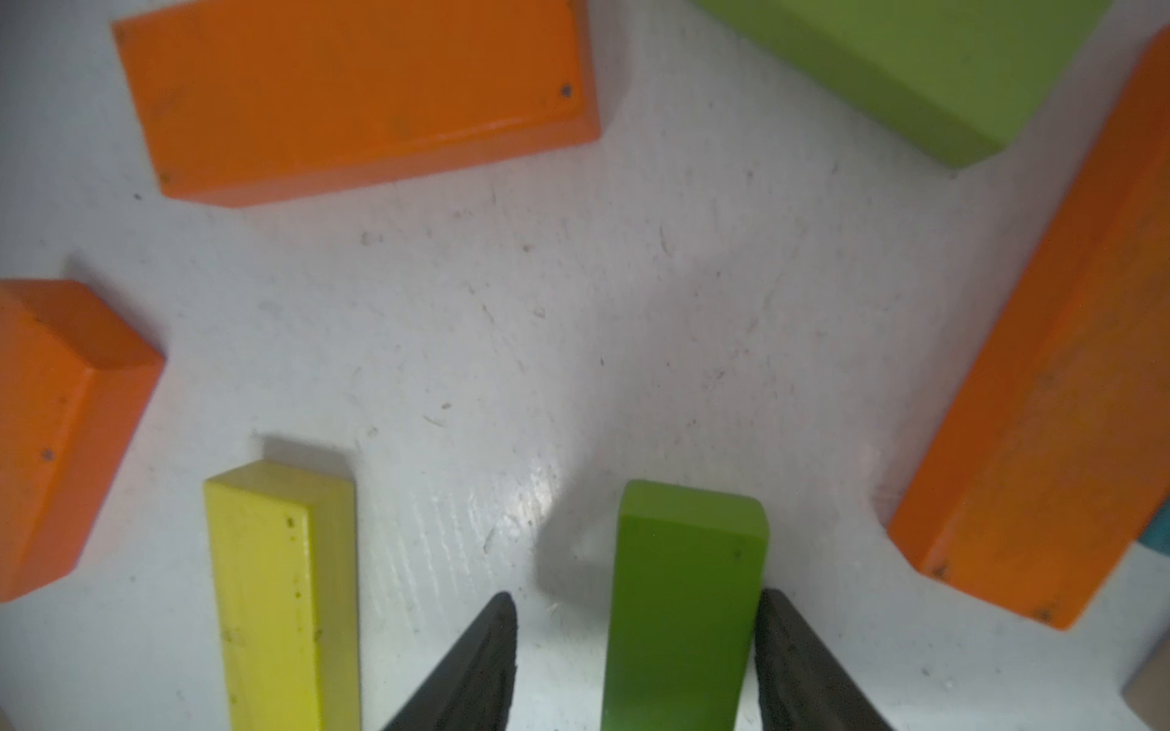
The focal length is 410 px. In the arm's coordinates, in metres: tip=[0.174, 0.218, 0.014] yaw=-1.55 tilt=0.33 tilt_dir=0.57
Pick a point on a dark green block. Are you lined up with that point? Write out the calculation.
Dark green block: pixel (687, 602)
Spot straight below the gripper: (625, 612)
Error right in the image ≈ 0.013 m
Error up in the image ≈ 0.010 m
Image right, in the arm's axes = (cos(yaw), sin(yaw)) = (cos(-1.55), sin(-1.55)) = (0.021, -1.000)
Image up, in the arm's axes = (-sin(yaw), cos(yaw)) = (1.000, 0.021)
Move = error right × image right + error up × image up = 0.013 × (0.021, -1.000) + 0.010 × (1.000, 0.021) = (0.010, -0.013) m
Goal = tip + move = (0.174, 0.218) + (0.010, -0.013) = (0.184, 0.205) m
Length of the move = √(0.010² + (-0.013)²) = 0.016 m
Lined up (within 0.02 m)? 0.016 < 0.02, so yes
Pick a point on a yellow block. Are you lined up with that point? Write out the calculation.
Yellow block: pixel (279, 602)
Spot straight below the gripper: (625, 612)
Error right in the image ≈ -0.084 m
Error up in the image ≈ -0.002 m
Image right, in the arm's axes = (cos(yaw), sin(yaw)) = (cos(-1.55), sin(-1.55)) = (0.021, -1.000)
Image up, in the arm's axes = (-sin(yaw), cos(yaw)) = (1.000, 0.021)
Move = error right × image right + error up × image up = -0.084 × (0.021, -1.000) + (-0.002) × (1.000, 0.021) = (-0.004, 0.084) m
Goal = tip + move = (0.174, 0.218) + (-0.004, 0.084) = (0.170, 0.302) m
Length of the move = √((-0.004)² + 0.084²) = 0.084 m
Lined up (within 0.02 m)? 0.084 ≥ 0.02, so no
